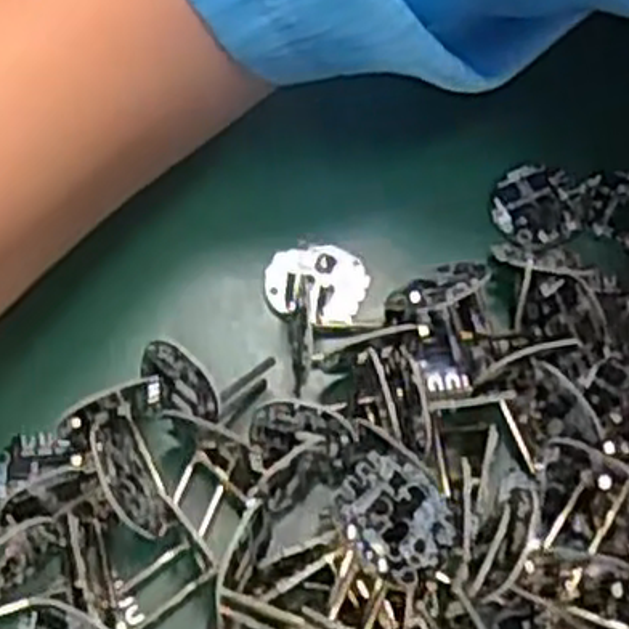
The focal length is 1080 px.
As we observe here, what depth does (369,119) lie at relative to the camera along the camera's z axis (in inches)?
11.10

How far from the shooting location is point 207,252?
0.273m

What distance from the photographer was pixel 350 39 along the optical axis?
24.0cm

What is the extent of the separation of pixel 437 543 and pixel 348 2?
114 mm

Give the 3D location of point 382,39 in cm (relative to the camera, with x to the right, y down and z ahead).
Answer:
(1.5, -6.2, 24.2)

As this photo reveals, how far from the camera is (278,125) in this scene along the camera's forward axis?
0.906ft

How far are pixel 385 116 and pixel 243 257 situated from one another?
0.053m

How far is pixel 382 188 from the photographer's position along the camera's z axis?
28.6 cm

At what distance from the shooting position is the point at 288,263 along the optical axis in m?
0.264

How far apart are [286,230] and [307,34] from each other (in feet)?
0.196

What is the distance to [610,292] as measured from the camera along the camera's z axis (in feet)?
0.878

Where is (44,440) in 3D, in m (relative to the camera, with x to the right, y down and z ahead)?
(-0.060, 0.028, 0.240)

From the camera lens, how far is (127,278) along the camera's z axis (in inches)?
10.35

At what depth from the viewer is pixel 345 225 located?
0.283m

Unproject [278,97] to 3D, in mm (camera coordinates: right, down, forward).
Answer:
(-9, -56, 273)
